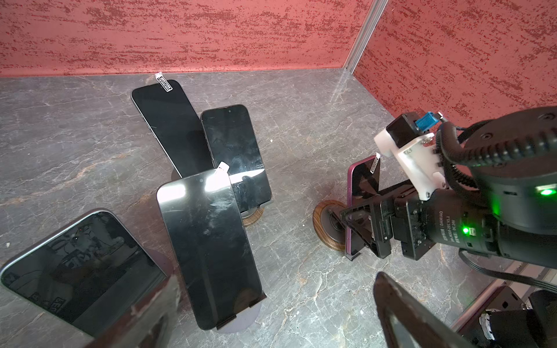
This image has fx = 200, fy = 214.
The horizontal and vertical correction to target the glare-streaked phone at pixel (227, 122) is 68 millimetres left and 21 millimetres up.
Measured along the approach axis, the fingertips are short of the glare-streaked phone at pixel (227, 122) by 225 millimetres.
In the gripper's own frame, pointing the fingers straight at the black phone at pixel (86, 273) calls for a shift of 162 millimetres left and 60 millimetres down.
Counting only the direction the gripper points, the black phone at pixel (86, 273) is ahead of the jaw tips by 55 millimetres.
